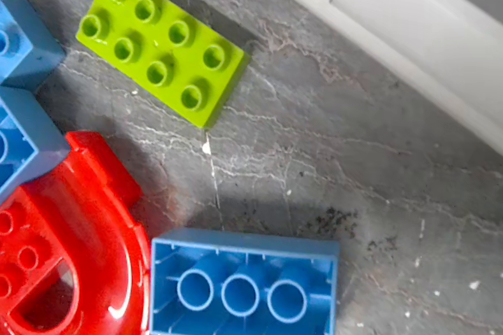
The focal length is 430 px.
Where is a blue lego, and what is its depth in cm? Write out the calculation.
Position in the image: (239, 288)
Endpoints: (151, 284), (335, 301)
Apparent size = √((335 − 151)² + (301 − 284)²) = 185 px
Physical size ≈ 6.3 cm
Depth = focal length × physical size / apparent size = 430 × 6.3 / 185 = 14.6 cm
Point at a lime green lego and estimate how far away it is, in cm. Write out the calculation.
Position in the image: (137, 31)
Endpoints: (93, 2), (228, 94)
Apparent size = √((228 − 93)² + (94 − 2)²) = 163 px
Physical size ≈ 6.4 cm
Depth = focal length × physical size / apparent size = 430 × 6.4 / 163 = 16.9 cm
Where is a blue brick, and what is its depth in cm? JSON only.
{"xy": [5, 145], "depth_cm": 16.1}
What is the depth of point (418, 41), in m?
0.116
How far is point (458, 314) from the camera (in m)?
0.150
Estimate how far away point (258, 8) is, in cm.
16.4
